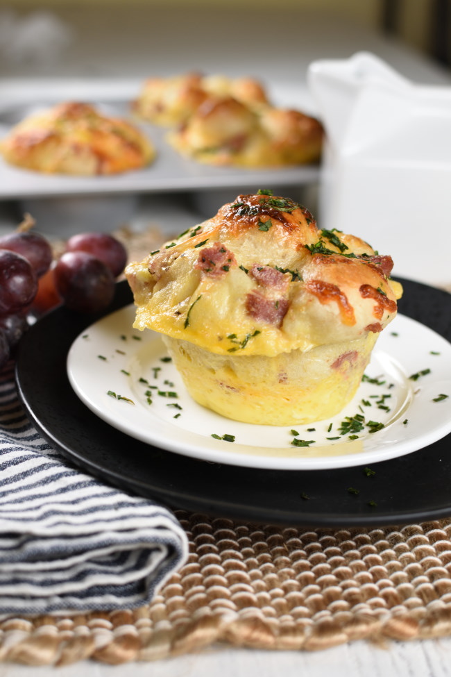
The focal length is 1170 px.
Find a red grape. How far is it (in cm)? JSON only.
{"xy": [84, 282], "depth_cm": 41.6}
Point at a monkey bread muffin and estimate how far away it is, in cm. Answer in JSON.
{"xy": [267, 311], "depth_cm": 35.1}
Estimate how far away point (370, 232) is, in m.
0.55
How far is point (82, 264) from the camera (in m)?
0.42
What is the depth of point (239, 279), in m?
0.36
